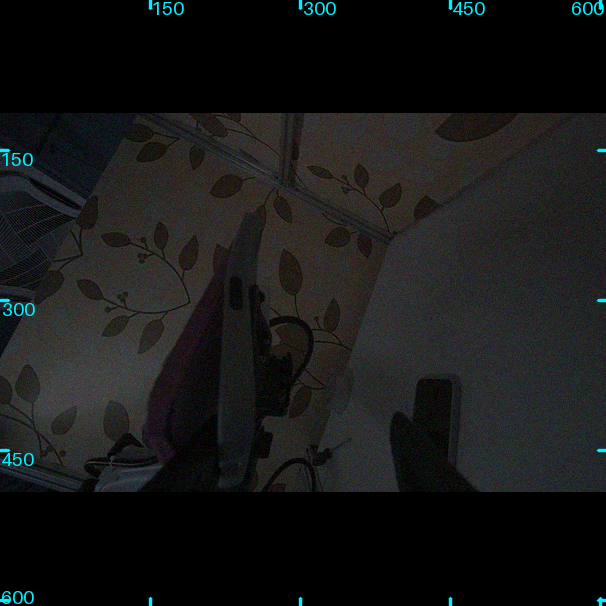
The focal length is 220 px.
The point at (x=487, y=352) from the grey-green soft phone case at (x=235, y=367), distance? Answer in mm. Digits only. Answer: 339
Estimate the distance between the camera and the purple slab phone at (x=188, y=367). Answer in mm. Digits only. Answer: 71
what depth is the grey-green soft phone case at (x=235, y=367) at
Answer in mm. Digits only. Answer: 76
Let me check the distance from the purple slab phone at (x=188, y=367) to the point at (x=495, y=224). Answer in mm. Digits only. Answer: 467
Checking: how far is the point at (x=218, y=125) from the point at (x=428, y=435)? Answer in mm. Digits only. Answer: 883
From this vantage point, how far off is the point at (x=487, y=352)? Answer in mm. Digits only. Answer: 285
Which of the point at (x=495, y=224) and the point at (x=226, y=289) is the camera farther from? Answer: point at (x=495, y=224)
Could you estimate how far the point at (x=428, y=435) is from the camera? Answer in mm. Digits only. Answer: 314
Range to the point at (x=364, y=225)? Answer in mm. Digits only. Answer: 796
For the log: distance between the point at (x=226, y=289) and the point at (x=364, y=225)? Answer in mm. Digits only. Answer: 786
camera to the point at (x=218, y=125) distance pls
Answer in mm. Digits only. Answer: 669
